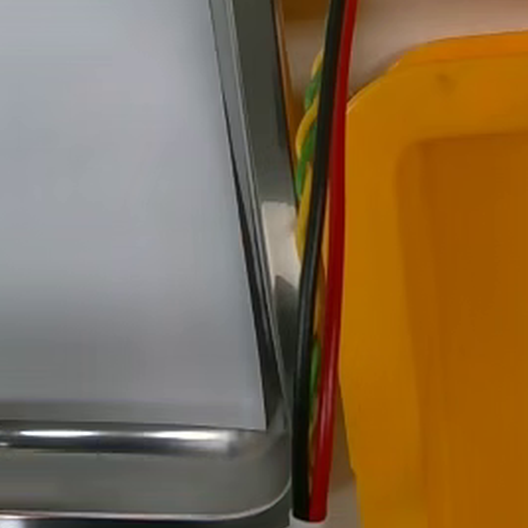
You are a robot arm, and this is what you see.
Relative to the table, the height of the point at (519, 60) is 6.6 cm.
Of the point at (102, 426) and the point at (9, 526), the point at (102, 426) is lower.
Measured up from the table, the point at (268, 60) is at 2.7 cm.
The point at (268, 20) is 2.7 cm above the table.
